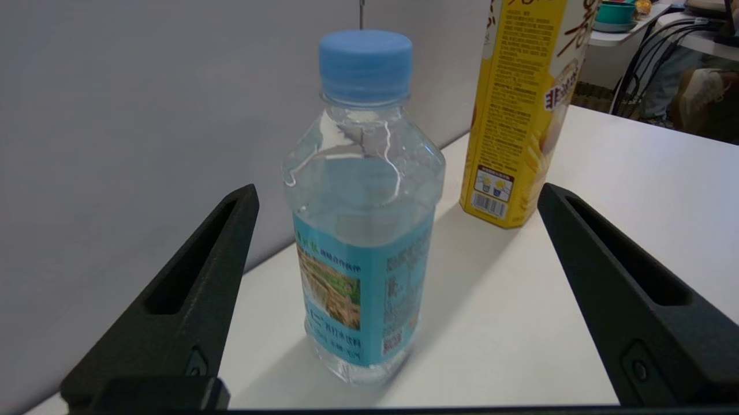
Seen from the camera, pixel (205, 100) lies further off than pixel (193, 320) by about 0.132 meters.
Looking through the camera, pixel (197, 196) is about 0.228 meters away.
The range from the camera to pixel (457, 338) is 0.240 meters.
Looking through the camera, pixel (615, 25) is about 0.996 meters away.
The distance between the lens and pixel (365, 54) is 0.113 meters.
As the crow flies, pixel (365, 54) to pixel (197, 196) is 0.161 meters.
